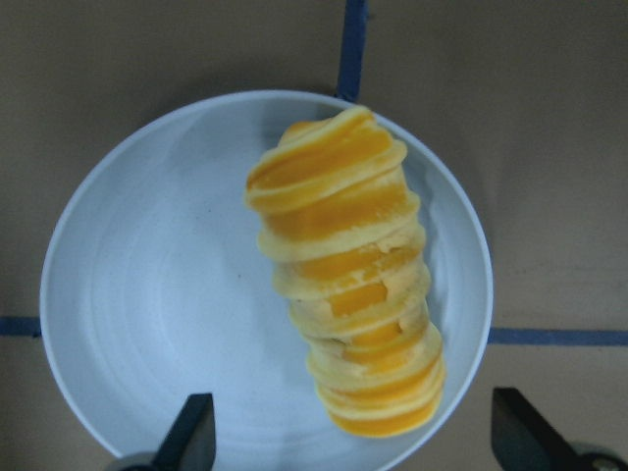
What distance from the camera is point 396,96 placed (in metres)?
0.207

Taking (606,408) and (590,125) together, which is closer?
(590,125)

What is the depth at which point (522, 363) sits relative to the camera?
25.5 centimetres

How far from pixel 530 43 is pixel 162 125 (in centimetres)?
16.6

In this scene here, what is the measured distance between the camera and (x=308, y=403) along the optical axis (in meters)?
0.241

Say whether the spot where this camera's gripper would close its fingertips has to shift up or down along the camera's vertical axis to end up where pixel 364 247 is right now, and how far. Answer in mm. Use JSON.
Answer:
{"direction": "up", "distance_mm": 53}

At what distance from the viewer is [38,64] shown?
7.37 inches

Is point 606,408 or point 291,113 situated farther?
point 606,408

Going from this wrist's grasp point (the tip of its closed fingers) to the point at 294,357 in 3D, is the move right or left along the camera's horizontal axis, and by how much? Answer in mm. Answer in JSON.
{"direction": "left", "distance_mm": 23}

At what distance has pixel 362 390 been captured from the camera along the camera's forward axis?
193 mm

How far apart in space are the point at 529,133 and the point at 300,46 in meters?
0.116

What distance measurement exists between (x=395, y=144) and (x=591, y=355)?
0.605ft

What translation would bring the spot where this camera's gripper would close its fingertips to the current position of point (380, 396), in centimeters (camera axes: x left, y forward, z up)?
(-1.6, 3.4, -1.1)

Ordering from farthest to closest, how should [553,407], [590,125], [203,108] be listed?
[553,407] → [590,125] → [203,108]

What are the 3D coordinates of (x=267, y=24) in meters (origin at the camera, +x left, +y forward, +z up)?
(0.021, 0.193, 0.089)

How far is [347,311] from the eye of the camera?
180mm

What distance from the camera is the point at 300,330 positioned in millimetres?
194

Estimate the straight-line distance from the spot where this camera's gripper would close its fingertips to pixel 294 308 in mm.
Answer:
46

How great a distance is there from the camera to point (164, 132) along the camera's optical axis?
17.9cm

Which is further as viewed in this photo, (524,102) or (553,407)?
(553,407)

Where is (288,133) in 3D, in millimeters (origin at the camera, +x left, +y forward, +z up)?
(10, 170, 38)

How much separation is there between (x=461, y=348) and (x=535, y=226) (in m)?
0.073

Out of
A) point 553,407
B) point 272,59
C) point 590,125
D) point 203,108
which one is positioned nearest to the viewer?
point 203,108

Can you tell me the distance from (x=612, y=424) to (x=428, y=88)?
233 millimetres

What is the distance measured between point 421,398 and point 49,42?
0.710ft

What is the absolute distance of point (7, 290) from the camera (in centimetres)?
21.2

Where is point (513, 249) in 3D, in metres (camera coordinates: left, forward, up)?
(-0.102, 0.235, -0.007)
